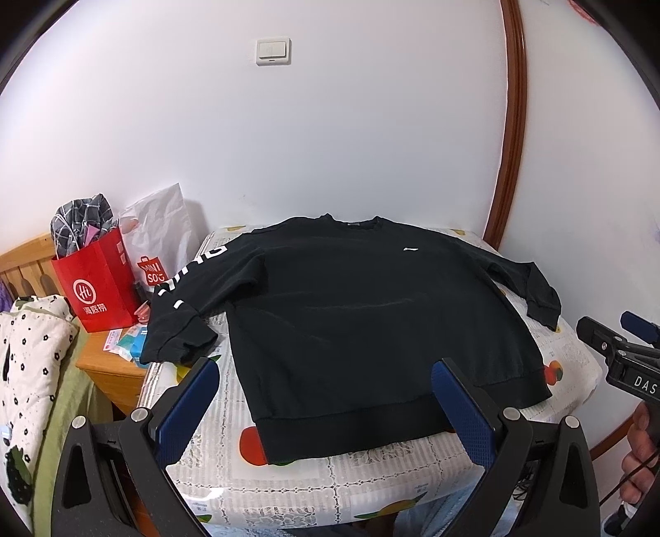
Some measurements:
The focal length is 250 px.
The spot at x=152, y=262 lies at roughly 56 cm from the camera.
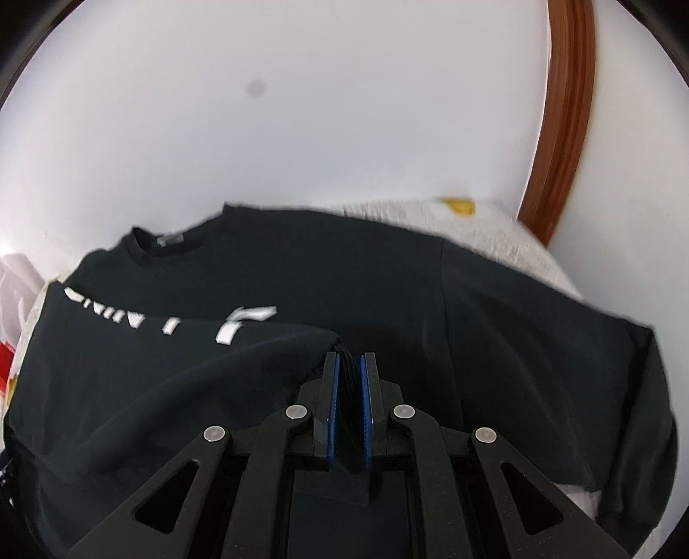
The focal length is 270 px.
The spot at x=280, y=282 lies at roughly 23 cm from the camera.
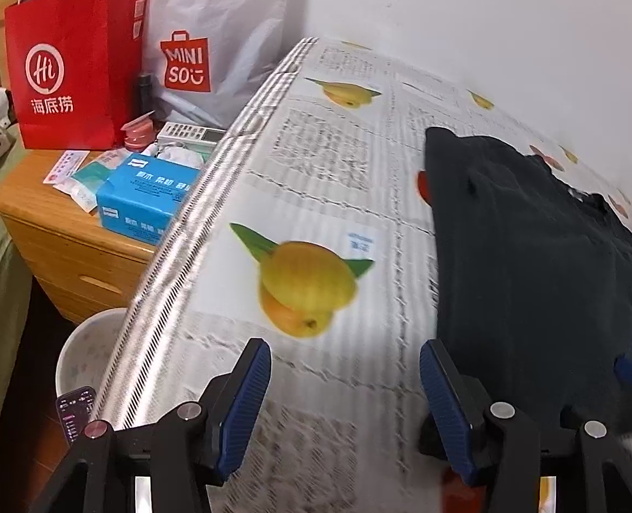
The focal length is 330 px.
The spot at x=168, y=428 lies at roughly 7 cm from the camera.
